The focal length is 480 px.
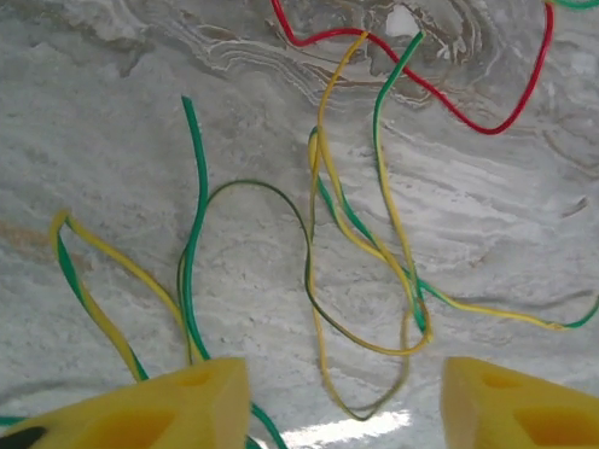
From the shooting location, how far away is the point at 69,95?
0.585 ft

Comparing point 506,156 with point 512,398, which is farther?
point 506,156

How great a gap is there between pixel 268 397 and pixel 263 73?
13.7cm

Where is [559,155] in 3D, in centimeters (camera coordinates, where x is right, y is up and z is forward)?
(15.3, 4.1, 26.5)

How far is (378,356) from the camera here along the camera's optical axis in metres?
0.217

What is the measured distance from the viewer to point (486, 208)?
243mm

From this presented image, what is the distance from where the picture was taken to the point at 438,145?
235 mm

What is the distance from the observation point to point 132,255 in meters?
0.183

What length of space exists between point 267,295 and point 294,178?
5.1cm

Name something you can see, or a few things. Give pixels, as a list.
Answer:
- red cable (495, 128)
- green wire (197, 217)

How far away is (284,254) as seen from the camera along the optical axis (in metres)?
0.204

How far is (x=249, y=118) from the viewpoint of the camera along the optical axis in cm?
20.1

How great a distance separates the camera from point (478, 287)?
0.239 metres

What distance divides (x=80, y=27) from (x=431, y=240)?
6.93 inches

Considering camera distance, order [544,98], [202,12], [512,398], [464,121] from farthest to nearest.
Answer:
[544,98] > [464,121] > [202,12] > [512,398]

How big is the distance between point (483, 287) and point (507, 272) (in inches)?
0.74

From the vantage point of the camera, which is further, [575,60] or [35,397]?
[575,60]

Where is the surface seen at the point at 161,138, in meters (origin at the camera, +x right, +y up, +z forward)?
(-0.054, 0.034, 0.189)
